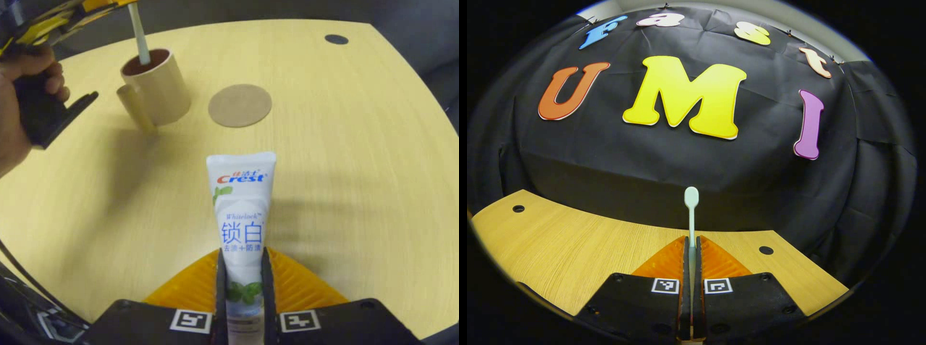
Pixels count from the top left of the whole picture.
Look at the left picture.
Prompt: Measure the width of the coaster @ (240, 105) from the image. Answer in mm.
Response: 93

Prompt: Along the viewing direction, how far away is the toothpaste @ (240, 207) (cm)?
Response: 13.6

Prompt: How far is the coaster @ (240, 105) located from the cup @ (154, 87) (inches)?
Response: 5.0

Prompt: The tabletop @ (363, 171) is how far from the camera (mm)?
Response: 251

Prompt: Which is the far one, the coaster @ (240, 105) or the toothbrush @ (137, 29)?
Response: coaster

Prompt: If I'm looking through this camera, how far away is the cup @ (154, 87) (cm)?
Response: 27.5

